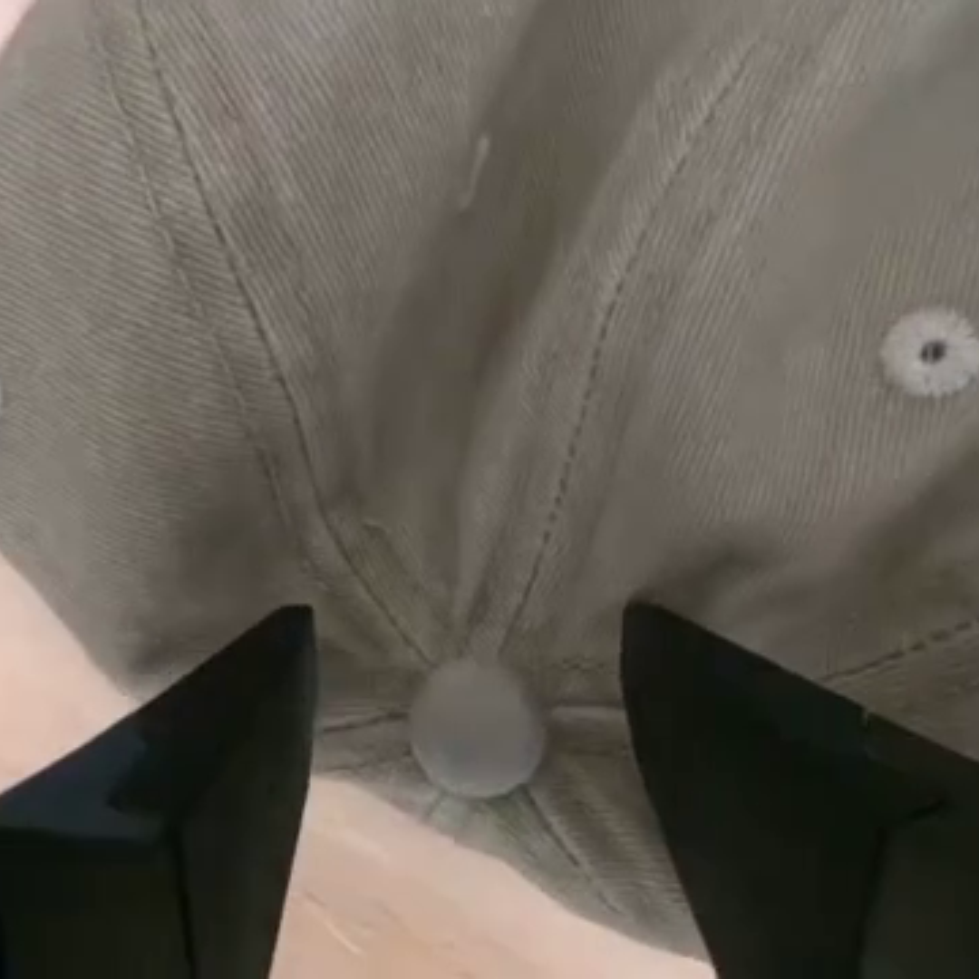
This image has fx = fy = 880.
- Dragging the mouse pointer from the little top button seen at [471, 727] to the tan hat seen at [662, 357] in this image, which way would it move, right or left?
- right
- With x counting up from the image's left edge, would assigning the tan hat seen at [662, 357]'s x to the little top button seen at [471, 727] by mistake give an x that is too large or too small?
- too large
